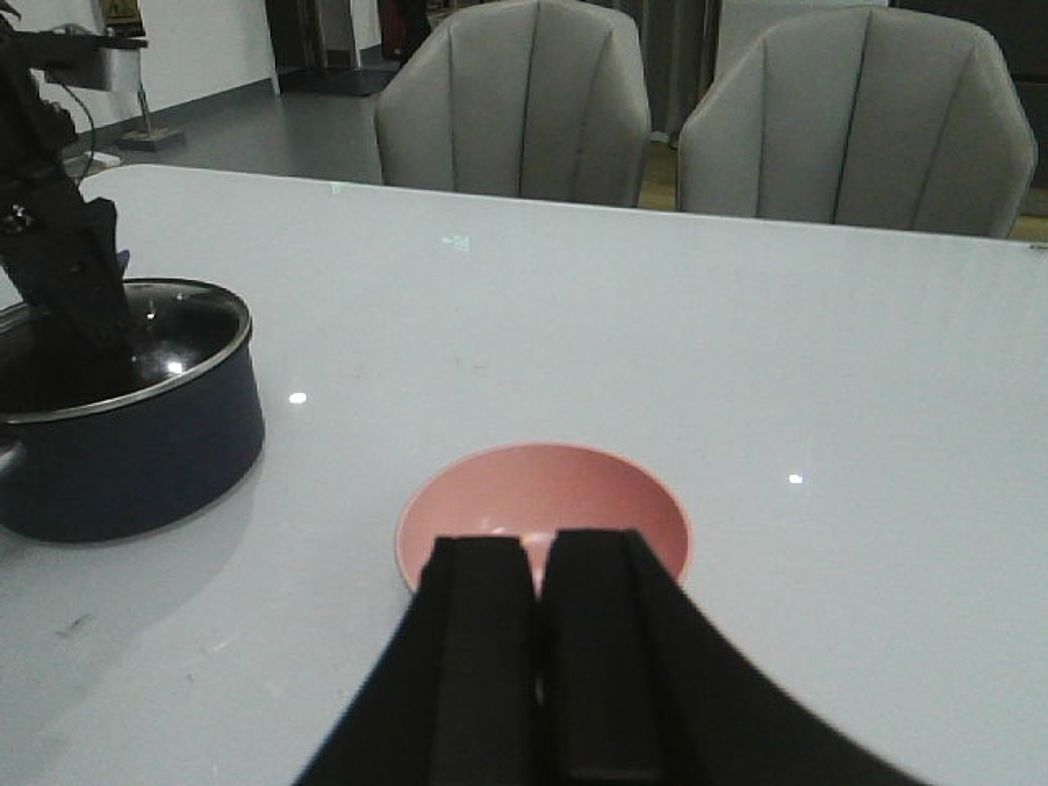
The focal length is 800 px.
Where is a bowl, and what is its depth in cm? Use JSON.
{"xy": [533, 490], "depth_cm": 42.2}
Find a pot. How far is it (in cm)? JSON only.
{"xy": [121, 441], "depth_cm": 41.0}
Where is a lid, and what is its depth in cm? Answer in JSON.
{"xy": [190, 323], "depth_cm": 50.3}
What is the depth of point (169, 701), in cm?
35.8
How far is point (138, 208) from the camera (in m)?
0.947
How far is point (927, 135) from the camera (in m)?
1.151
